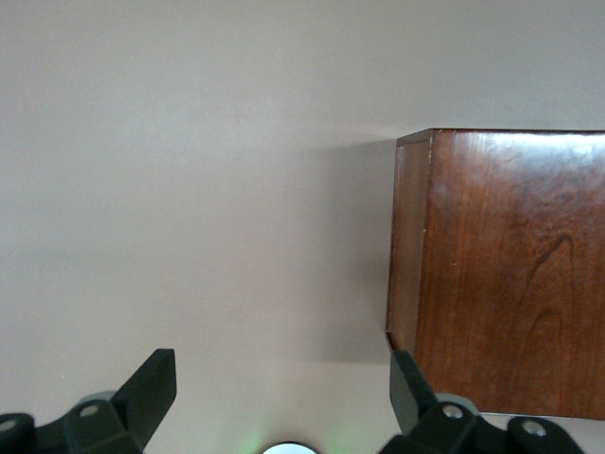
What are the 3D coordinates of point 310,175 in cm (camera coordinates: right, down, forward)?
(0.8, -9.4, 62.0)

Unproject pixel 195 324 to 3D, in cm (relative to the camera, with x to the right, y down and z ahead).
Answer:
(-20.7, 17.6, 68.5)

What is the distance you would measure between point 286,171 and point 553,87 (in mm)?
443

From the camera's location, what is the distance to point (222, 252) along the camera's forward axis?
0.655 metres

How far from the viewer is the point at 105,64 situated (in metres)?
0.608

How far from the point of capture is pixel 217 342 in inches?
27.10

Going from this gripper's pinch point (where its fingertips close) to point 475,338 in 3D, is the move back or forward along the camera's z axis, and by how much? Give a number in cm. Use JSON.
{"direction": "forward", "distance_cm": 26.9}

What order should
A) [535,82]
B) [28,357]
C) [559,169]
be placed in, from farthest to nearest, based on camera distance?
1. [28,357]
2. [535,82]
3. [559,169]

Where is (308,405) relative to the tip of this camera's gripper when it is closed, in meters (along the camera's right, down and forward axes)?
(0.016, 0.272, 0.536)

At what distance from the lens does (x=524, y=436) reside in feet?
0.308

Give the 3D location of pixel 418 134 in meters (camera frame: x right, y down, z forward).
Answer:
(0.142, -0.121, 0.459)

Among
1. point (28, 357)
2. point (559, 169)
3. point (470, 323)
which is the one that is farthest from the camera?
point (28, 357)

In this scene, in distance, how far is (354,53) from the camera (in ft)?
1.902

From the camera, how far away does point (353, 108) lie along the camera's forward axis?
1.954ft

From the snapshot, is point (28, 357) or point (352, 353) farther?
point (28, 357)

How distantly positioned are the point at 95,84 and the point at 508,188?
64.9 centimetres

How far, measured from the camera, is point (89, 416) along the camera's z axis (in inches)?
4.14

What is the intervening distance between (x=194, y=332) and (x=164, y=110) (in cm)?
40.3

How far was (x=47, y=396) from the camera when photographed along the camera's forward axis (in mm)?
734

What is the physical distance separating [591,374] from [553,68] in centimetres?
44.6

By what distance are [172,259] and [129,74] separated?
0.323 m

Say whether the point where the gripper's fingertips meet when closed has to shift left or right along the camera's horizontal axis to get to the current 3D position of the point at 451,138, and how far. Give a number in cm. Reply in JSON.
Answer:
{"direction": "right", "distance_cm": 16.8}

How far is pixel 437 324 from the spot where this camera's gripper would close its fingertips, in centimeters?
32.0

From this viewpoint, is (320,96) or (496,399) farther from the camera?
(320,96)

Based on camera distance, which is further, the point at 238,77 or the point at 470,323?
the point at 238,77

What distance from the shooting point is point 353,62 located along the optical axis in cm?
58.3

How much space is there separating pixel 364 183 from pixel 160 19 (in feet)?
1.398
